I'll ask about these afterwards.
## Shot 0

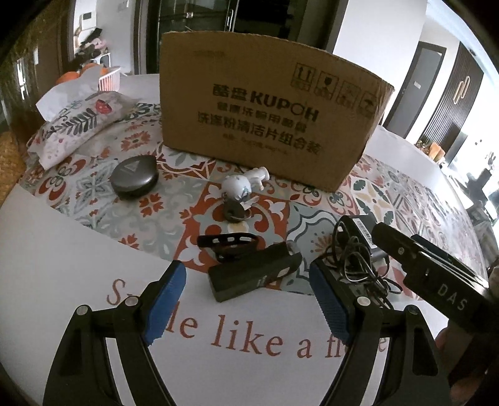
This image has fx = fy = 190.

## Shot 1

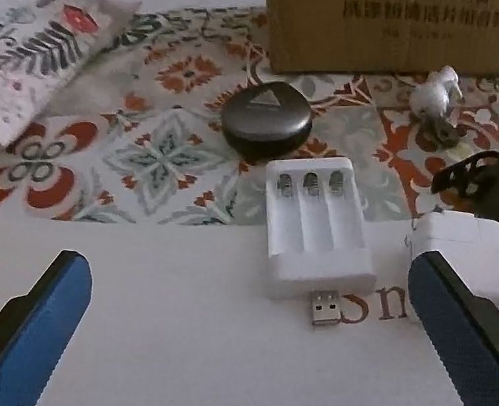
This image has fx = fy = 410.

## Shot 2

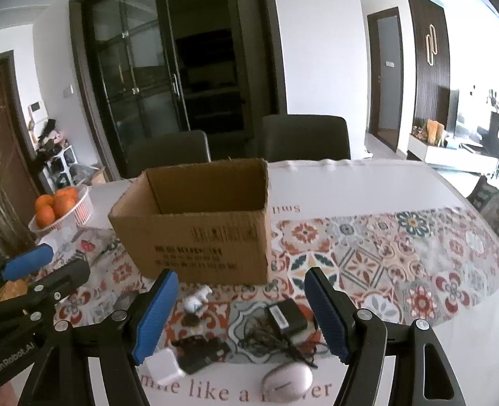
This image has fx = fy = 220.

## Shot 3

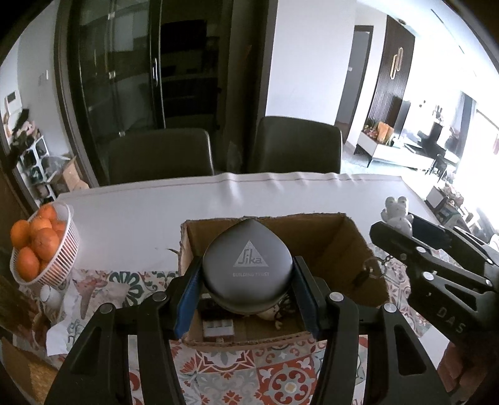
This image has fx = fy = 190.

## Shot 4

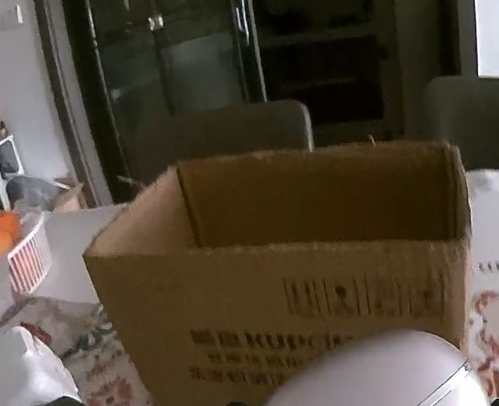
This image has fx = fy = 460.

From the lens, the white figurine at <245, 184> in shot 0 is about 18.3 cm away.
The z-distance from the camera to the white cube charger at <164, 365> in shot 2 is 20.2 cm.
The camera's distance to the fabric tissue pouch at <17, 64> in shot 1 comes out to 24.7 cm.
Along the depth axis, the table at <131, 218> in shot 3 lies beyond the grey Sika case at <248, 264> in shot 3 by 31.7 cm.
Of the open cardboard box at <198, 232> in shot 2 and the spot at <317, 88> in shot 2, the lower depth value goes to the open cardboard box at <198, 232> in shot 2.
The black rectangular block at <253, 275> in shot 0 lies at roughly 12.6 cm from the camera.
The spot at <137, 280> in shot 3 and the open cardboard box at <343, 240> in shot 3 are 37.4 cm apart.
